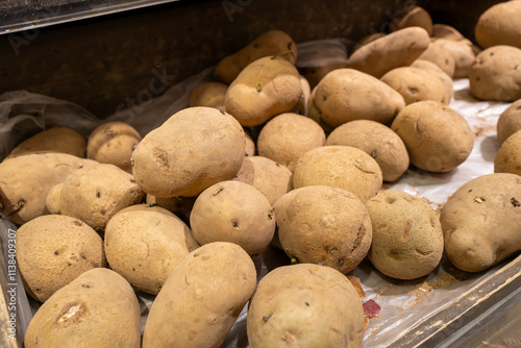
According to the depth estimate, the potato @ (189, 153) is 0.537 m from the camera.
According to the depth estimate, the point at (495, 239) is 0.560 m from the camera.
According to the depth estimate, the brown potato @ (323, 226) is 0.525 m from the camera.
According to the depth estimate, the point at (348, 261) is 0.539 m from the camera.
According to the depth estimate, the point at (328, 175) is 0.605 m from the camera.
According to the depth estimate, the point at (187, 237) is 0.551 m from the camera.
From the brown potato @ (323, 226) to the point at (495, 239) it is 0.165 m.
